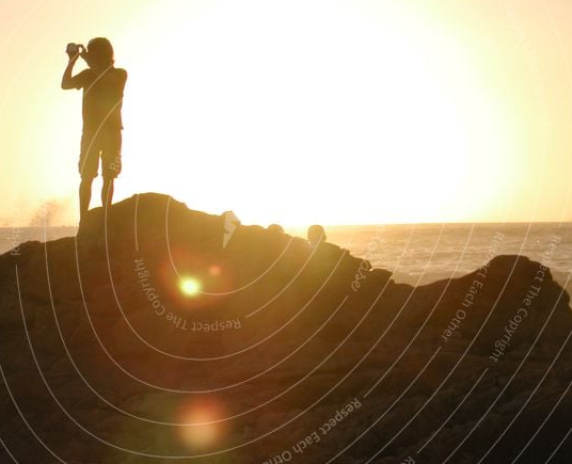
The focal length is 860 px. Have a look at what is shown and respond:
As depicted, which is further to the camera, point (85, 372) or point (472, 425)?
point (85, 372)

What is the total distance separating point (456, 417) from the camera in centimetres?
1741

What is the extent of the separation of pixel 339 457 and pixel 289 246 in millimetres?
8654

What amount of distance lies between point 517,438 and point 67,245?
498 inches

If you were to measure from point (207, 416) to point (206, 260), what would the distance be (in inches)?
219

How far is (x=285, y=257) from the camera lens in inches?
938

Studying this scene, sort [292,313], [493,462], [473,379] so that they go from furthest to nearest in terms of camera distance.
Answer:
[292,313], [473,379], [493,462]

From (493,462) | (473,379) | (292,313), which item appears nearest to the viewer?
(493,462)

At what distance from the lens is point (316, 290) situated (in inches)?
918

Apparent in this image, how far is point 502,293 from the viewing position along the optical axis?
23641mm

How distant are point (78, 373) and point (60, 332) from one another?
1346 mm

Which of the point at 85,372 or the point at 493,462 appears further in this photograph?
the point at 85,372

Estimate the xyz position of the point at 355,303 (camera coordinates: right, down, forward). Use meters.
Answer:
(1.89, 1.94, 23.36)

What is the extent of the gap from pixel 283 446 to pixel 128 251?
787 centimetres

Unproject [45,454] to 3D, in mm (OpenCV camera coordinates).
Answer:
(-5224, 4848, 18274)

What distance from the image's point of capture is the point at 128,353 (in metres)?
21.1

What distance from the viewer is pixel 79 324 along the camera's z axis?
2140cm

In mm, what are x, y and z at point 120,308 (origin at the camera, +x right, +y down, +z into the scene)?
(-4245, 1967, 21703)

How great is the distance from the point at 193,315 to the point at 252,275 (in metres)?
2.10

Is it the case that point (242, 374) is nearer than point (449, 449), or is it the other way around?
point (449, 449)

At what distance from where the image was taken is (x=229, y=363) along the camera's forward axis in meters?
21.0

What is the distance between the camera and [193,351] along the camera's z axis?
21.5 metres

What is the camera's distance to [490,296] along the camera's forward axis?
23.5 meters
